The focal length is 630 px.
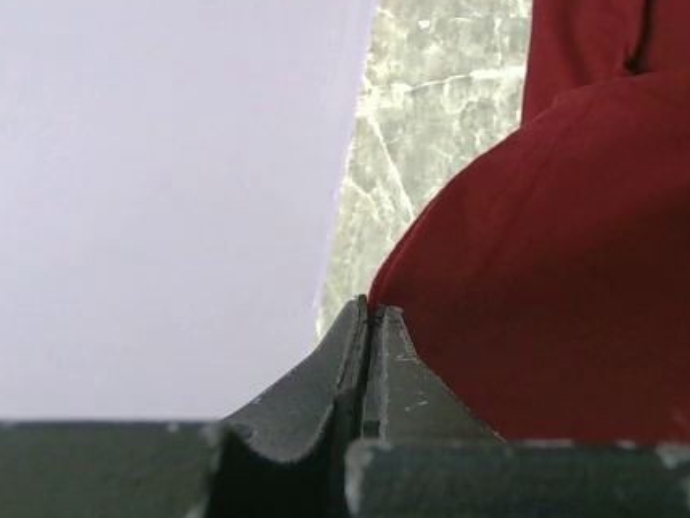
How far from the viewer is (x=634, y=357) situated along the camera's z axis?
198mm

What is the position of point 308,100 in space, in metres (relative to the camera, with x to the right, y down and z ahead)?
(-0.036, -0.157, 0.625)

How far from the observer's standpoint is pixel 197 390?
66.6 cm

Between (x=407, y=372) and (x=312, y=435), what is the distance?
29 millimetres

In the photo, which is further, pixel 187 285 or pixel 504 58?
pixel 187 285

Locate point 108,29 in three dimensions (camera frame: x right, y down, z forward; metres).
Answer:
(-0.190, -0.185, 0.519)

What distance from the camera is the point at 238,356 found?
0.68 metres

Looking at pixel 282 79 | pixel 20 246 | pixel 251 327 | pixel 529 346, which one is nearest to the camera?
pixel 529 346

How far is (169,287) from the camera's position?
0.62 meters

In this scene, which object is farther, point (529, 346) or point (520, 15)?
point (520, 15)

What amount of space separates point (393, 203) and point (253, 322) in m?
0.20

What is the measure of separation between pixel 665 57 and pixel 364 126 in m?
0.33

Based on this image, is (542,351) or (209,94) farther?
(209,94)

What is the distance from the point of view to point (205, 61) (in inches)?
22.26

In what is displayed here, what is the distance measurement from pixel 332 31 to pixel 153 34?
170mm

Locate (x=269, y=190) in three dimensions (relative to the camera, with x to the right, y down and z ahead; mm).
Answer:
(-74, -68, 636)

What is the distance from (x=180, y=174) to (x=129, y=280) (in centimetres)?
10.8

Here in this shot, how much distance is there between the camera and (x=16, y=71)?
0.50 m

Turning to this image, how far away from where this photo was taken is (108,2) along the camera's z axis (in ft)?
1.68

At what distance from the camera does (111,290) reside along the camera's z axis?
0.59m

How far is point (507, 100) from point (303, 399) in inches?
16.37

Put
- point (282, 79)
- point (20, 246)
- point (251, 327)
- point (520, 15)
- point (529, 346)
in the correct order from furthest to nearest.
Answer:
point (251, 327) → point (282, 79) → point (20, 246) → point (520, 15) → point (529, 346)

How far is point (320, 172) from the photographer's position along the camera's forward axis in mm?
657
